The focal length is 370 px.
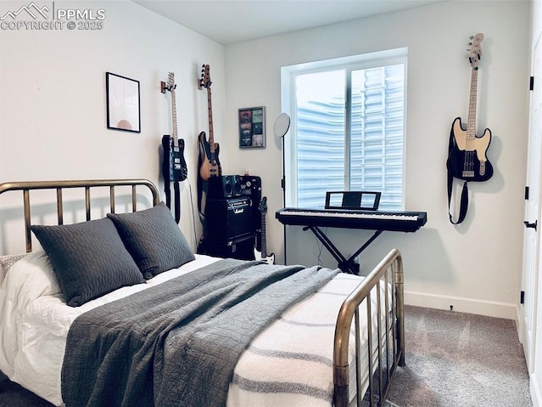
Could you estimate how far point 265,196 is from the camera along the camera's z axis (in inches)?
149

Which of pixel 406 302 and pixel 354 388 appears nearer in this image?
pixel 354 388

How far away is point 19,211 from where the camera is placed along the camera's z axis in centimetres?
216

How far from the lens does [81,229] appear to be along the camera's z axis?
2.00m

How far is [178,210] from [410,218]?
1880 mm

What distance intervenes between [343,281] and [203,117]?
2.28 metres

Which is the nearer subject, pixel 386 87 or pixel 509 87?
pixel 509 87

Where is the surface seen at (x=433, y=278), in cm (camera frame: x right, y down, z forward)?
(137, 63, 312)

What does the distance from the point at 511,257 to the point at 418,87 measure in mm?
1519

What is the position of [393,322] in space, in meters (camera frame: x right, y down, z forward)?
(0.66, 0.63, 1.99)

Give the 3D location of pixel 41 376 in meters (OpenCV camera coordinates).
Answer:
(-1.02, 0.77, 1.65)

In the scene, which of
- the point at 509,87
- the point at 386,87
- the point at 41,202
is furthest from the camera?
the point at 386,87

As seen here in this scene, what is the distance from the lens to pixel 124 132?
2819 millimetres

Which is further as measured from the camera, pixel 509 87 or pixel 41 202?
pixel 509 87

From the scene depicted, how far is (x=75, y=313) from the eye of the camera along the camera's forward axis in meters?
1.68

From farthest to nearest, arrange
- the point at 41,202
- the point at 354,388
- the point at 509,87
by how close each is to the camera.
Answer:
the point at 509,87 > the point at 41,202 > the point at 354,388

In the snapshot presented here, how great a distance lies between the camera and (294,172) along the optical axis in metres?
3.86

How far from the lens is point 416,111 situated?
311 centimetres

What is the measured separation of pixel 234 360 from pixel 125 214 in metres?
1.42

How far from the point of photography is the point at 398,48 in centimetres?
316

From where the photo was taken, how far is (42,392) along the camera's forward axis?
167 centimetres

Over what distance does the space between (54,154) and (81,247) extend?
0.79m

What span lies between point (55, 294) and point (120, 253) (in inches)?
14.1
